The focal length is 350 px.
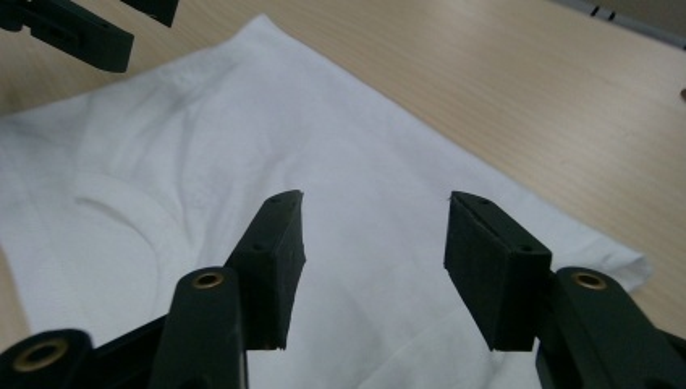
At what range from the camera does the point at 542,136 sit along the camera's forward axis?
26.1cm

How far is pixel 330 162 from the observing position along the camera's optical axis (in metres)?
0.229

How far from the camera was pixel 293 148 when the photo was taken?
0.773 feet

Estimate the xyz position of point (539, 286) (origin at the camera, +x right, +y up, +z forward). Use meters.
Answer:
(0.039, -0.018, 0.070)

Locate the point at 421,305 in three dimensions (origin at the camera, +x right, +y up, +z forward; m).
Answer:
(0.039, -0.054, 0.172)

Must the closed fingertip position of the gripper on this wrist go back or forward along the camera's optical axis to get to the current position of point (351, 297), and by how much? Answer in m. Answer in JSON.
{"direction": "forward", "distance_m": 0.060}

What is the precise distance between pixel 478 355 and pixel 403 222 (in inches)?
3.01

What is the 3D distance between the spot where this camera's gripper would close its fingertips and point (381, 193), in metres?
0.104

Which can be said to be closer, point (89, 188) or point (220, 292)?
point (220, 292)

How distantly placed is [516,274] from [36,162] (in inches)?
10.69

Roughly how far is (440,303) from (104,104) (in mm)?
263

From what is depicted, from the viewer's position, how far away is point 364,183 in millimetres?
219

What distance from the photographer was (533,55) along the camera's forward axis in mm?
339

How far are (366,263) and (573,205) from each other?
0.141 meters

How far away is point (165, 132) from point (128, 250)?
0.090m

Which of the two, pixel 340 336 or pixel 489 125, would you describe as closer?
pixel 340 336

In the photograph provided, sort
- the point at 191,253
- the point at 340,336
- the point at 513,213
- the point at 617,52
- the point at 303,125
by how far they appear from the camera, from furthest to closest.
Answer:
the point at 617,52 > the point at 303,125 > the point at 513,213 > the point at 191,253 > the point at 340,336

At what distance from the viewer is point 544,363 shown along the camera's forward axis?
0.217 feet

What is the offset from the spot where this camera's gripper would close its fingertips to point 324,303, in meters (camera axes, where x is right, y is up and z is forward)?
(-0.018, -0.046, 0.058)

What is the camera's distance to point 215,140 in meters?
0.235

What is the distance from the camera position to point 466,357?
15.6 centimetres

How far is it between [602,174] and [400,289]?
0.574ft

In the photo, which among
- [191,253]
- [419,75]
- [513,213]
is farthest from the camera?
[419,75]

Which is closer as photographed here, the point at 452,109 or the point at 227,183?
the point at 227,183

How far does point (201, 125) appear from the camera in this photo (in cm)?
24.3

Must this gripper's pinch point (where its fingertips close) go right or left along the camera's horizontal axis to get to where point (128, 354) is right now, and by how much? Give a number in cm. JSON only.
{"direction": "left", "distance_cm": 4.6}

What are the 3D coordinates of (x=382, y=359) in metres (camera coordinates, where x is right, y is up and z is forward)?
(0.018, -0.073, 0.155)
